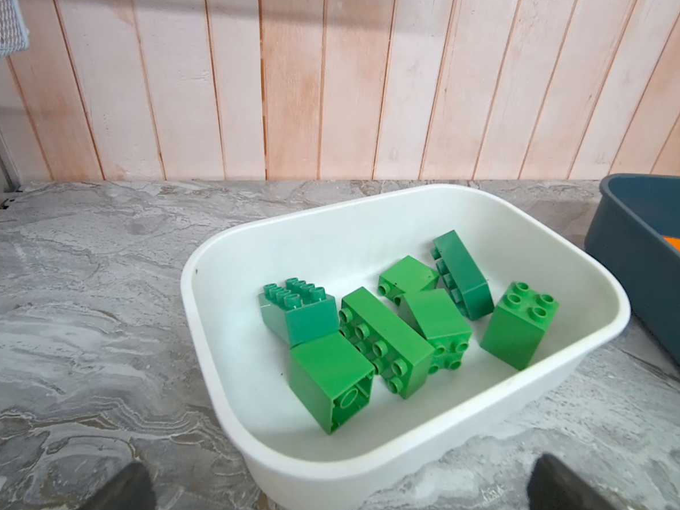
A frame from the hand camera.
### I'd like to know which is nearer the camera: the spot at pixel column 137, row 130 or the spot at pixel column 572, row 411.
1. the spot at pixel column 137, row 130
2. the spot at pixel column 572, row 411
2

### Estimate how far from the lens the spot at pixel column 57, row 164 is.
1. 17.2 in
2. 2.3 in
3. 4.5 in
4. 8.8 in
1

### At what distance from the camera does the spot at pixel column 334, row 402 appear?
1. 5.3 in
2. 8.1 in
2

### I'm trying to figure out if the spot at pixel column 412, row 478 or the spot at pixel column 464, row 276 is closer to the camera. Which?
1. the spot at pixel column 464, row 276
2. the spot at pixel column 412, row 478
2

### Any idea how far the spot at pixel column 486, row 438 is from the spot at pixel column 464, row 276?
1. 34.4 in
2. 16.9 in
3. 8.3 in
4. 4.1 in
4

